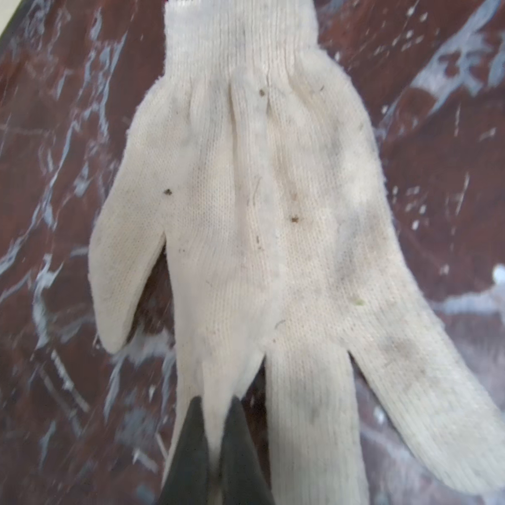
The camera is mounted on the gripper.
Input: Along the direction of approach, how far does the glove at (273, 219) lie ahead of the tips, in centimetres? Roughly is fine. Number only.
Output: 4
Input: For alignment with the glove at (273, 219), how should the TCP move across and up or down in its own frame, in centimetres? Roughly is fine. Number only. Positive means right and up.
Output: (+2, +5)
